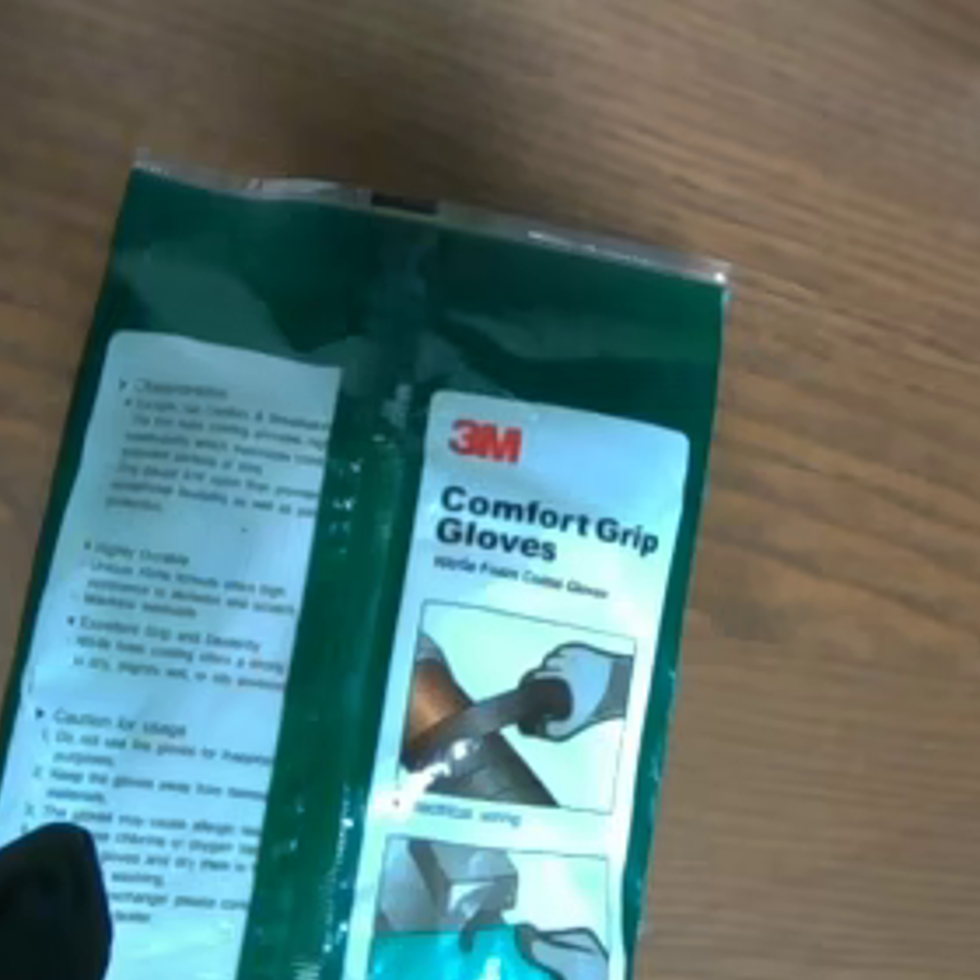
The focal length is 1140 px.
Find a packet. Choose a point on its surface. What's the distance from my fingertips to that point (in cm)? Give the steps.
Where the fingertips would meet: pixel (594, 887), depth ≈ 9.5 cm
Packet: pixel (344, 687), depth ≈ 23.1 cm
Ahead = object depth - fingertip depth = 23.1 - 9.5 = 13.6 cm
Right of the fingertips ≈ -5.2 cm
Down from the fingertips ≈ 0.7 cm
Distance = √(ahead² + right² + down²) = √(13.6² + (-5.2)² + 0.7²) = 14.6 cm
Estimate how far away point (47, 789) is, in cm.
21.8
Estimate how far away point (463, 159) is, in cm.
28.7
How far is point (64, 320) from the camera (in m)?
0.245
